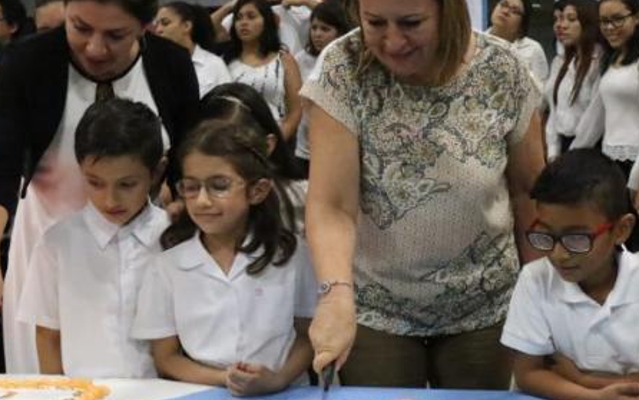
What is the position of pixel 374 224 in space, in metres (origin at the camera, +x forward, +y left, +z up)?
(1.80, -0.10, -0.04)

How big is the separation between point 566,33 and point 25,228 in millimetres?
3669

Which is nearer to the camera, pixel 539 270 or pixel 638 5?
pixel 539 270

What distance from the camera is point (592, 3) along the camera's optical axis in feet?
16.7

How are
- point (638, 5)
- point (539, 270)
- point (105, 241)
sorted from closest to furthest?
point (539, 270) < point (105, 241) < point (638, 5)

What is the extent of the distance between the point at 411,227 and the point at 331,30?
3.42 m

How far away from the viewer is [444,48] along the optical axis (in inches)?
65.3

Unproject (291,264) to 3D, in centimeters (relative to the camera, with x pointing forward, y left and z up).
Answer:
(191, 5, -12)

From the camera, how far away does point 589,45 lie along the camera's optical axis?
16.8 ft

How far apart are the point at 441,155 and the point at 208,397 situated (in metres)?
0.57

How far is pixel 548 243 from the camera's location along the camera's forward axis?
61.1 inches

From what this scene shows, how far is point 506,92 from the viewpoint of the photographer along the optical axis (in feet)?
5.74

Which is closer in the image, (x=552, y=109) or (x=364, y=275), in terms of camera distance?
(x=364, y=275)

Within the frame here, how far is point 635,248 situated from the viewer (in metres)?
4.42

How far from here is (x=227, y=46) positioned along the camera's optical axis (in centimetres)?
519

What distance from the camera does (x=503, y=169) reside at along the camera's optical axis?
179cm

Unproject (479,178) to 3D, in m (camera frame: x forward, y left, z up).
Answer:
(1.74, -0.28, 0.04)

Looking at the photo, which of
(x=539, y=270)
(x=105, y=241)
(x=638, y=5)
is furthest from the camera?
(x=638, y=5)

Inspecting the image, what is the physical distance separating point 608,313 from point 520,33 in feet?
16.2

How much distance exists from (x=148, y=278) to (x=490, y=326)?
646mm

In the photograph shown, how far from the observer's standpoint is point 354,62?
5.72ft

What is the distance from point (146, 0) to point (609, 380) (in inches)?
43.1

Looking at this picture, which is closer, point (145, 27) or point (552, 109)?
point (145, 27)
